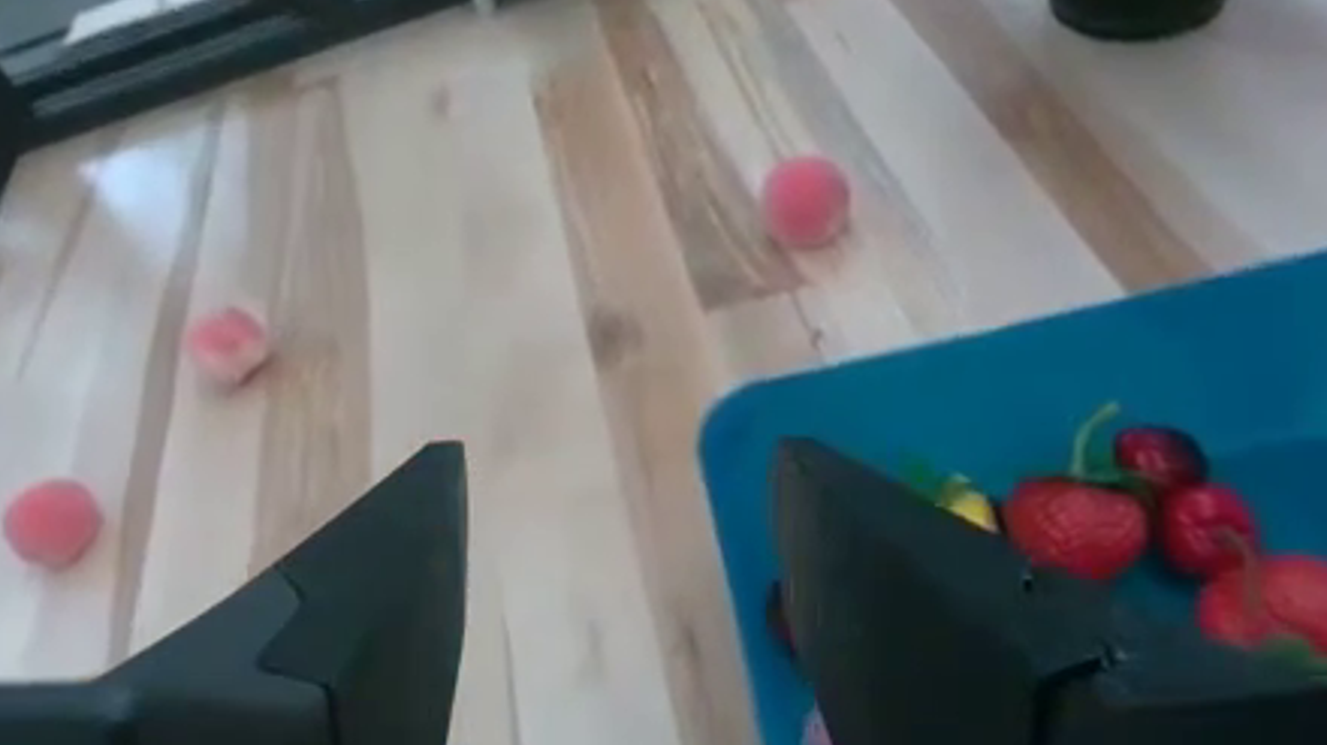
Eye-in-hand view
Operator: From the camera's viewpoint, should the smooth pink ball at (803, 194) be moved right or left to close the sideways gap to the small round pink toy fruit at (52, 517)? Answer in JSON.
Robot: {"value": "left"}
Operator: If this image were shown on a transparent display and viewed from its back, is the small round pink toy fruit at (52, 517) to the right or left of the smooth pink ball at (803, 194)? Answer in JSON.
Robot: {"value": "right"}
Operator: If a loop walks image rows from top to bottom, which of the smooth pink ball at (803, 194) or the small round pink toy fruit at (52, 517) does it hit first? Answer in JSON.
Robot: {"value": "the smooth pink ball"}
